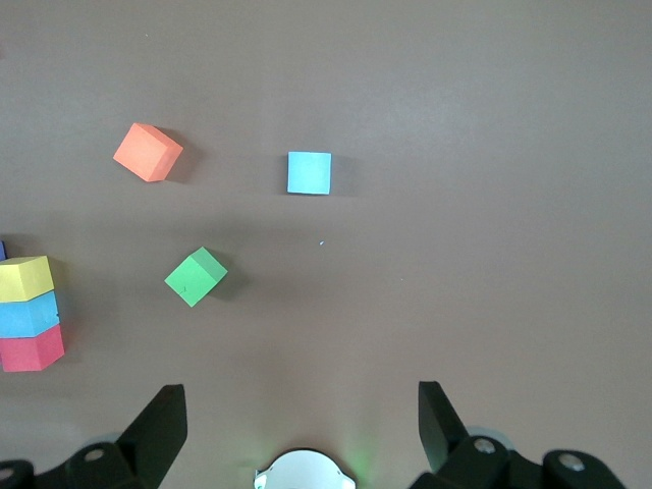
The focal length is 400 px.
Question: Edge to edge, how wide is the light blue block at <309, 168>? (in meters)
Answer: About 0.060 m, judging by the image.

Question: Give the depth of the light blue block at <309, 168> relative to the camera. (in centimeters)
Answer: The camera is 56.6 cm from the light blue block at <309, 168>.

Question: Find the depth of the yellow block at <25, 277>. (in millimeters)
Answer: Looks like 609 mm.

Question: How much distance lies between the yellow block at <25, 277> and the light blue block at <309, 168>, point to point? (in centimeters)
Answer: Straight line: 47.4 cm.

